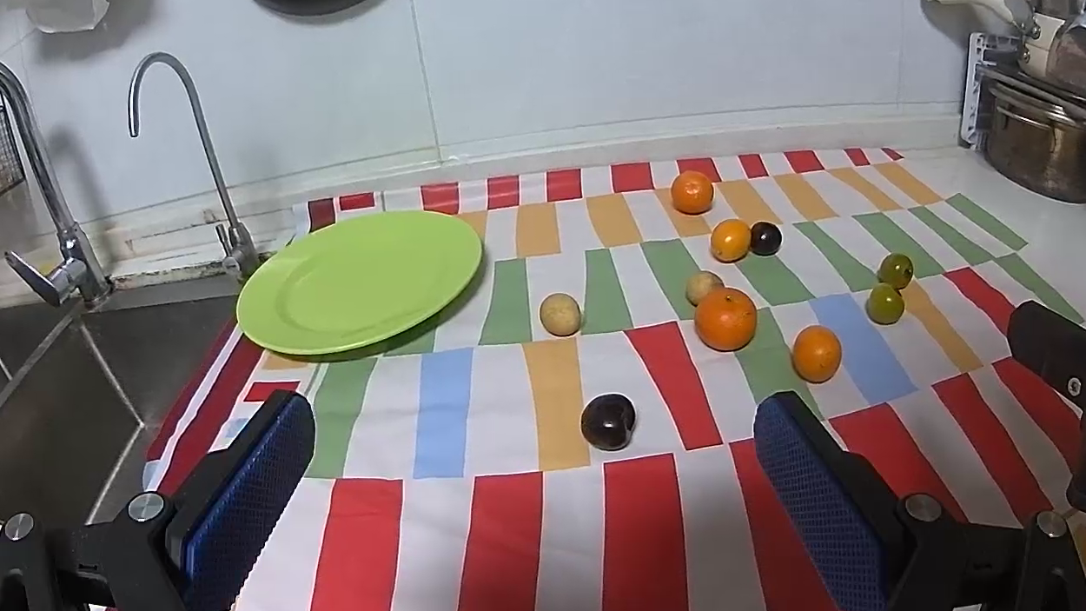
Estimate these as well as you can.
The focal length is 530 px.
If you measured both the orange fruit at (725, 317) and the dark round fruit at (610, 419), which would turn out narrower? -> dark round fruit
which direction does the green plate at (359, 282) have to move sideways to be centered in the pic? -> right
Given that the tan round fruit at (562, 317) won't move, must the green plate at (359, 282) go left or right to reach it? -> right
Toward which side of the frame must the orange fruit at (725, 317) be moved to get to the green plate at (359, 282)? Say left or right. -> left
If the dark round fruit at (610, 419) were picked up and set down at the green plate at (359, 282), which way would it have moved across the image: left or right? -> left
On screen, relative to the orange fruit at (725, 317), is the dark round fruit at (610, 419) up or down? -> down
